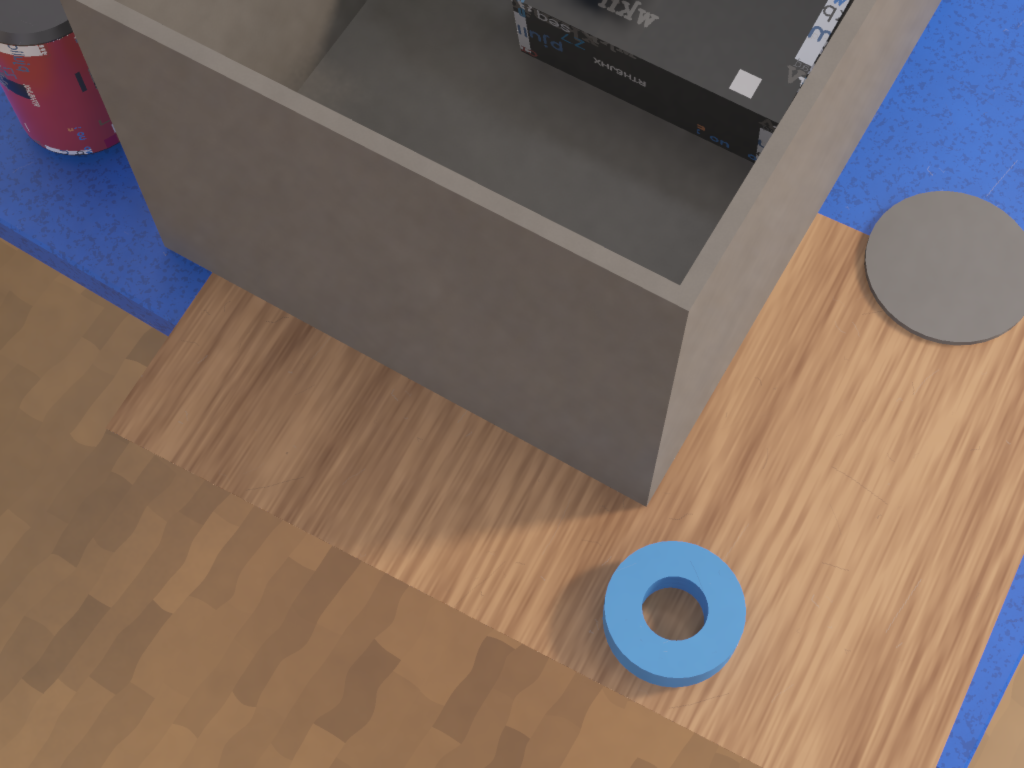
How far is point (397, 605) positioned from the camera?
172.3 cm

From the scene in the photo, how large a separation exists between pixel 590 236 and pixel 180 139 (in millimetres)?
240

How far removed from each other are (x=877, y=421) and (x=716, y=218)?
143 mm

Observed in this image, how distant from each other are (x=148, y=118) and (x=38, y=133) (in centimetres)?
17.5

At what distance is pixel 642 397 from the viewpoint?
68.0 cm

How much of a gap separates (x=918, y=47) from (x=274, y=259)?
1.313 ft

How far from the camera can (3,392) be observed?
72.08 inches

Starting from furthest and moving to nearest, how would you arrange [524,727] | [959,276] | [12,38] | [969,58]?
[524,727], [969,58], [959,276], [12,38]

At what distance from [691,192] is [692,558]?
0.715 feet

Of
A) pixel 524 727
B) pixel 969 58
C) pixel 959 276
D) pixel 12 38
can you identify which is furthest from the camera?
pixel 524 727

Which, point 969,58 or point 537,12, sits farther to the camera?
point 969,58

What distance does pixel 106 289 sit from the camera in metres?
0.855

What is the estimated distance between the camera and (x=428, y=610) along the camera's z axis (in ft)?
5.644

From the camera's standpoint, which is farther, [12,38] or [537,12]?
[537,12]

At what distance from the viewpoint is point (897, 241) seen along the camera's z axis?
2.785 feet

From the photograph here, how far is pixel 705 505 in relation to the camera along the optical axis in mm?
791

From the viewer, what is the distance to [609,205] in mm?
860

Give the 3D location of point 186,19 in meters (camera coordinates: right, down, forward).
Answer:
(-0.156, -0.174, 0.744)

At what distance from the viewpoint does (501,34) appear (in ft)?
2.979

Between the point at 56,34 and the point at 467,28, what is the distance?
0.242m

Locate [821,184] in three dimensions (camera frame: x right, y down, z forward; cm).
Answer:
(16.0, -10.3, 80.6)

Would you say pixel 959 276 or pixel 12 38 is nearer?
pixel 12 38

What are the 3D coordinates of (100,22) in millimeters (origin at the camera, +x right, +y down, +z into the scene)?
(-174, -152, 657)
